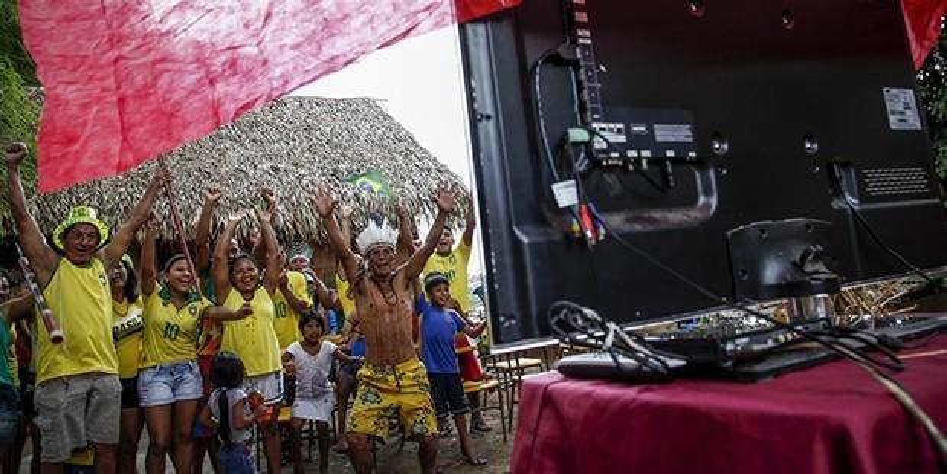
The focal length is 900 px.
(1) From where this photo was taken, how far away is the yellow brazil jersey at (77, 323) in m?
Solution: Around 4.81 m
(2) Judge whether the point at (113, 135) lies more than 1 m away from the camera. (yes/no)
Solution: Yes
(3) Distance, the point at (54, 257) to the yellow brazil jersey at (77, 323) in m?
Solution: Around 0.41 m
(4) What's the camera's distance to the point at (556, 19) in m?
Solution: Around 2.43 m
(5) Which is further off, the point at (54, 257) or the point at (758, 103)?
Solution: The point at (54, 257)
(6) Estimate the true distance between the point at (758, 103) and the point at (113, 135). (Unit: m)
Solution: Around 1.88 m
